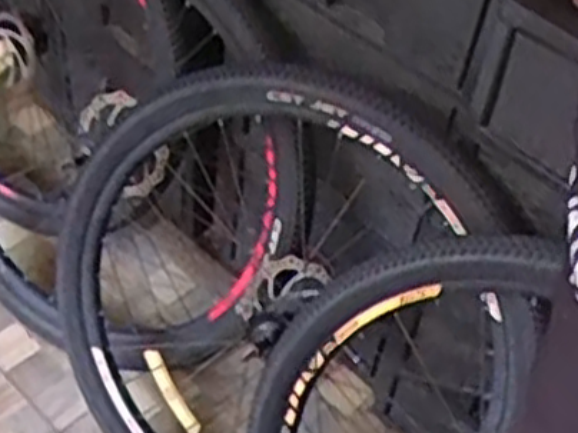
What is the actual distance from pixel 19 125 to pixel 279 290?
751mm

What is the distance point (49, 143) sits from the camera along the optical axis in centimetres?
187.1

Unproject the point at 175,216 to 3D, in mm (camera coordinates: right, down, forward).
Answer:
(-186, 0, 1601)

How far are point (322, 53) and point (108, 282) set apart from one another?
50.0 centimetres

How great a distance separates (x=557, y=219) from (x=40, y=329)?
0.84 m

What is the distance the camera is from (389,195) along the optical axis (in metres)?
1.18

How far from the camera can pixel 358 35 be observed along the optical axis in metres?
1.12

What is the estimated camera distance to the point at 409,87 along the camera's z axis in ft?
3.58

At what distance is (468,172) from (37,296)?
0.74 m

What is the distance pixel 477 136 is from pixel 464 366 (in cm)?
39.1

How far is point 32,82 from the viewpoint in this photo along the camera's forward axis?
5.212ft

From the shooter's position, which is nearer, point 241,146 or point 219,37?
point 219,37

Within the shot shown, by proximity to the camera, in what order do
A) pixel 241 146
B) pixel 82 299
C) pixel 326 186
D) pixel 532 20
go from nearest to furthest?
1. pixel 532 20
2. pixel 326 186
3. pixel 82 299
4. pixel 241 146

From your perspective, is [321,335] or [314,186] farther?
[314,186]

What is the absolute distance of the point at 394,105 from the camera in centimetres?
108.3

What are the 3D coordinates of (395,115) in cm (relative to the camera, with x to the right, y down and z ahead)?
(11.7, -11.1, 107.5)

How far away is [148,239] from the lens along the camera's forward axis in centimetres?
152.6

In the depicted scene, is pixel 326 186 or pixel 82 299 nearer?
pixel 326 186

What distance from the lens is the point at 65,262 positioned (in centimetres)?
133.3

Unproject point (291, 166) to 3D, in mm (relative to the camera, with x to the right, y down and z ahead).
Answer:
(3, -62, 1206)

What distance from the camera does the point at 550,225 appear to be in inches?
38.69

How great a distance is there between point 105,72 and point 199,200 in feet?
0.82

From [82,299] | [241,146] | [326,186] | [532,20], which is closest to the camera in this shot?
[532,20]
